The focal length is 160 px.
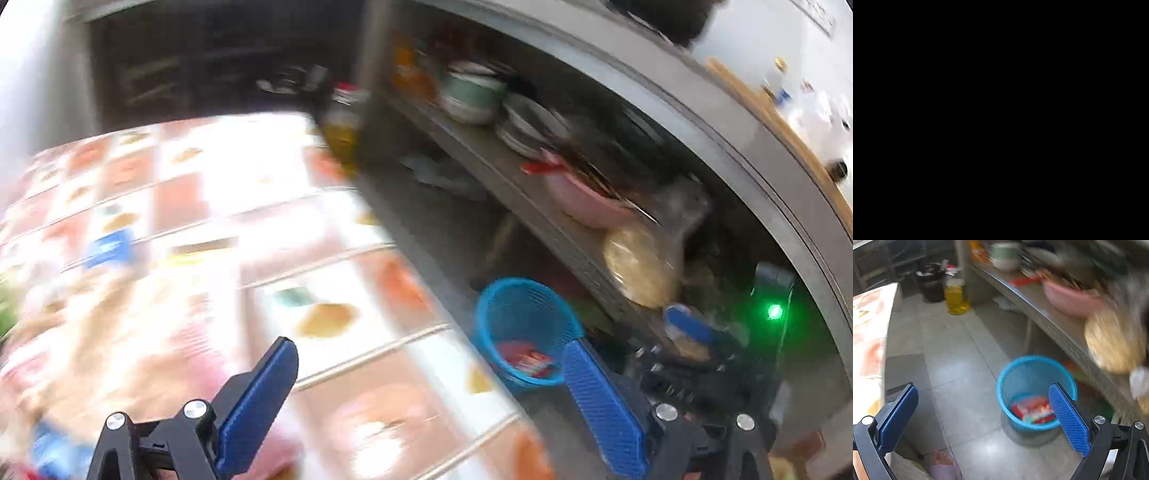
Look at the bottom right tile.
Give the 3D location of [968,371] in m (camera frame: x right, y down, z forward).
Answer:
(-0.154, 0.057, 0.763)

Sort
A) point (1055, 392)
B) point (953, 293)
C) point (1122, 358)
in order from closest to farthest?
point (1055, 392)
point (1122, 358)
point (953, 293)

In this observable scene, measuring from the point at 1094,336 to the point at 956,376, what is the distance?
60.2cm

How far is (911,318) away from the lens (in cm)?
104.4

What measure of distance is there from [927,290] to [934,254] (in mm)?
387

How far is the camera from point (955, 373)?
2.468 ft

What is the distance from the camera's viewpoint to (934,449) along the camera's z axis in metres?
0.51

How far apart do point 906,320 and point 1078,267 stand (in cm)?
114.7

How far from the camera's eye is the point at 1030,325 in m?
0.60

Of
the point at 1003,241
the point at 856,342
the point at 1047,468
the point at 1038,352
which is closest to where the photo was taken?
the point at 856,342

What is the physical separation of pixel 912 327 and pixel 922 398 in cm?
57.5

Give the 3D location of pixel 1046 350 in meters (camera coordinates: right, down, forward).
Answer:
(0.237, -0.048, 0.831)

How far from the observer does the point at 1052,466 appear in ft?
1.60

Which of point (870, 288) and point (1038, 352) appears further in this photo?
point (870, 288)

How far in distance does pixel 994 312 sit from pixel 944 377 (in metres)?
0.57

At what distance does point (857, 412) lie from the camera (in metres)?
0.14

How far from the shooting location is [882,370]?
18.7 cm

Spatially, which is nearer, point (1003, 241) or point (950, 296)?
point (1003, 241)

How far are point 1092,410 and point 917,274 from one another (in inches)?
54.94

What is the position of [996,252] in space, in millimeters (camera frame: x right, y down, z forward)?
(-8, -490, 630)

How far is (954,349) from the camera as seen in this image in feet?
2.80

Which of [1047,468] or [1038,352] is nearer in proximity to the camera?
[1047,468]

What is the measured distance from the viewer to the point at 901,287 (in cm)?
121.6
